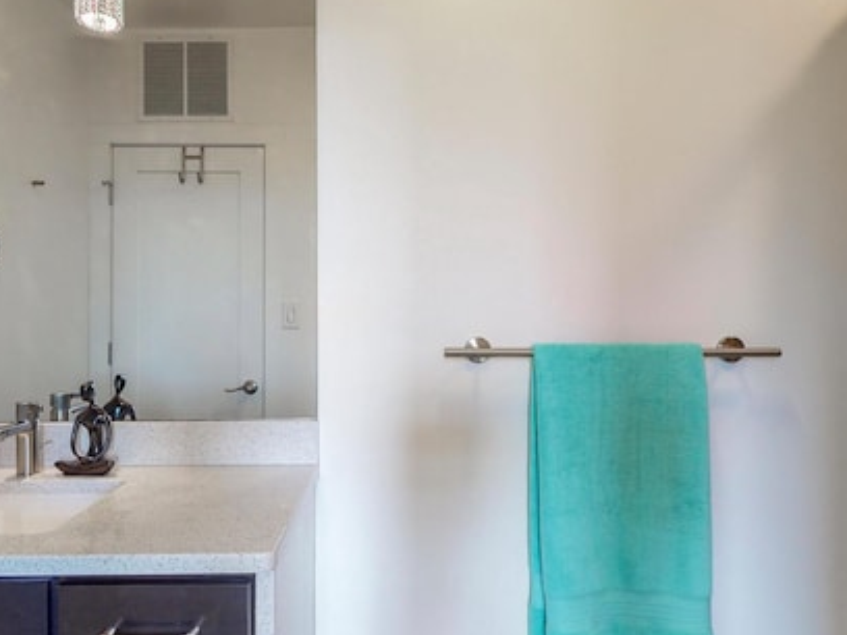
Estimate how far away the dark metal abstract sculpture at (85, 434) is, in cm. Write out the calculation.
Edges: (88, 381), (88, 476)
Real size: about 20.7 cm
Size in the image = 476 - 381 = 95 px
Focal length: about 590 px
Depth = focal length * real size / size in the image = 590 * 20.7 / 95 = 128.6 cm
